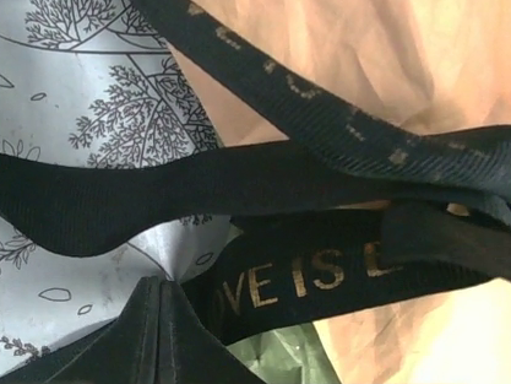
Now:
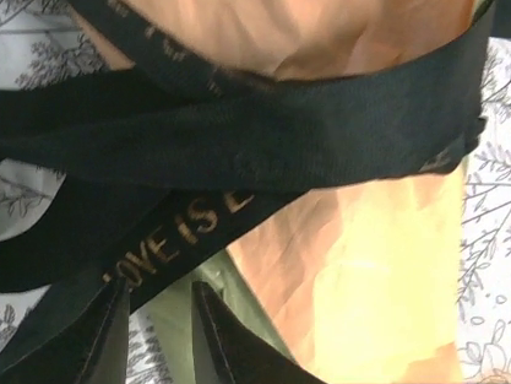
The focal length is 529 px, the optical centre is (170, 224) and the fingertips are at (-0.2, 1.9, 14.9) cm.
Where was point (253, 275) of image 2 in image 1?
[340, 355]
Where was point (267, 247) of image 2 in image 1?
[360, 325]
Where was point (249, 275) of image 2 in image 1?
[335, 354]
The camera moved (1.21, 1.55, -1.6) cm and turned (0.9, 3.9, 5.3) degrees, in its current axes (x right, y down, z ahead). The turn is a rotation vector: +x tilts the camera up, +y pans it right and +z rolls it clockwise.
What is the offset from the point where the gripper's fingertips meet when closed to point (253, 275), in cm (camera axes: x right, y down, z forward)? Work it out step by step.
In image 1: (340, 355)
Lens distortion: small
With the camera's turn undone = (340, 355) rotated by (-0.9, -3.9, -5.3) degrees = (313, 347)
Shift in y = 347 - 275 = 72 px
Pixels from centre = 347 - 224 = 123 px
Depth = (focal length * move down - pixels from centre * move ahead) / shift = (529 * 1.55 - 123 * (-1.6)) / 72 = (819.95 - (-196.8)) / 72 = 1016.75 / 72 = 14.1 cm
Right of the camera = (x - centre x) * depth / focal length = (253 - 170) * 14.1 / 529 = 2.2 cm
Down from the camera = (y - centre y) * depth / focal length = (275 - 224) * 14.1 / 529 = 1.4 cm
From the fingertips = (right, down, depth) - fingertips = (2.2, 1.4, 14.1) - (-0.2, 1.9, 14.9) = (2.4, -0.5, -0.8) cm
Between the fingers? maybe
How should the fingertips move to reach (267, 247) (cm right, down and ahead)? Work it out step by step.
In image 1: (360, 325)
Lens distortion: small
With the camera's turn undone = (360, 325) rotated by (-0.9, -3.9, -5.3) degrees = (329, 315)
Shift in y = 315 - 247 = 68 px
Pixels from centre = 315 - 224 = 91 px
Depth = (focal length * move down - pixels from centre * move ahead) / shift = (529 * 1.55 - 91 * (-1.6)) / 68 = (819.95 - (-145.6)) / 68 = 965.55 / 68 = 14.2 cm
Right of the camera = (x - centre x) * depth / focal length = (267 - 170) * 14.2 / 529 = 2.6 cm
Down from the camera = (y - centre y) * depth / focal length = (247 - 224) * 14.2 / 529 = 0.6 cm
From the fingertips = (right, down, depth) - fingertips = (2.6, 0.6, 14.2) - (-0.2, 1.9, 14.9) = (2.8, -1.3, -0.7) cm
Between the fingers? maybe
